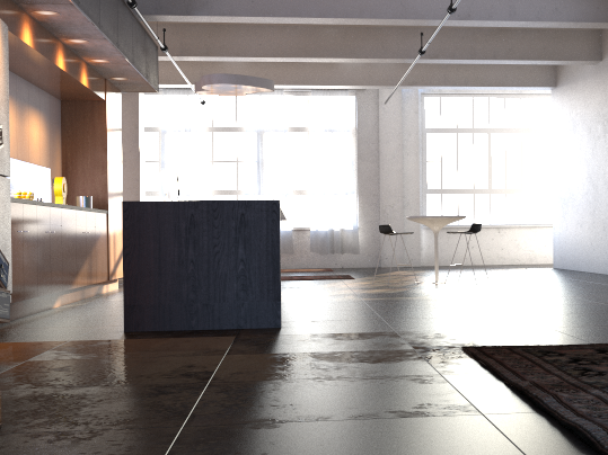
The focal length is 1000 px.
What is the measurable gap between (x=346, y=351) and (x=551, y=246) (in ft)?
54.0

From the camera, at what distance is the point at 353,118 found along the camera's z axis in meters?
21.5

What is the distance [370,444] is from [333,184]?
18.1 m

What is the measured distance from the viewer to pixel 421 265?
2149cm

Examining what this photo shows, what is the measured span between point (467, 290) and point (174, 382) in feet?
25.1

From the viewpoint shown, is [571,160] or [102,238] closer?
[102,238]

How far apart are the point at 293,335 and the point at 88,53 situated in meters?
5.57

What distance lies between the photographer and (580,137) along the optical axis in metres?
17.0

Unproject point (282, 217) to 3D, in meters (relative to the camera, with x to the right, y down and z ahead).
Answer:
(-0.25, -0.11, 12.20)

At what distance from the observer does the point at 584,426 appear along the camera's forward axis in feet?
10.5

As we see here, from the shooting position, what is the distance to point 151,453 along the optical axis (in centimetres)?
326

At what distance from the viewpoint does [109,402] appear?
4304mm

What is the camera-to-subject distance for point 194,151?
21308 mm

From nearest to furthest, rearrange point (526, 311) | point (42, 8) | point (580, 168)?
point (526, 311), point (42, 8), point (580, 168)

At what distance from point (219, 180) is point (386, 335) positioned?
14.9 meters

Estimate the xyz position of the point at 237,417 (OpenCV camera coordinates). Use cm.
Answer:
(-25, 72, 385)

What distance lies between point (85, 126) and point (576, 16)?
6491 millimetres

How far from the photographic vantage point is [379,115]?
69.6ft

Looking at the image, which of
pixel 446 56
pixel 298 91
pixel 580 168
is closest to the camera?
pixel 446 56

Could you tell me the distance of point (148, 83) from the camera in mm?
13503

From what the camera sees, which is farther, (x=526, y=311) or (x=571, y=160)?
(x=571, y=160)

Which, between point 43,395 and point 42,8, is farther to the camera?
point 42,8

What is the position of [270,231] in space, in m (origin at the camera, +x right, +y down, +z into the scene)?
(-0.25, 0.03, 7.57)
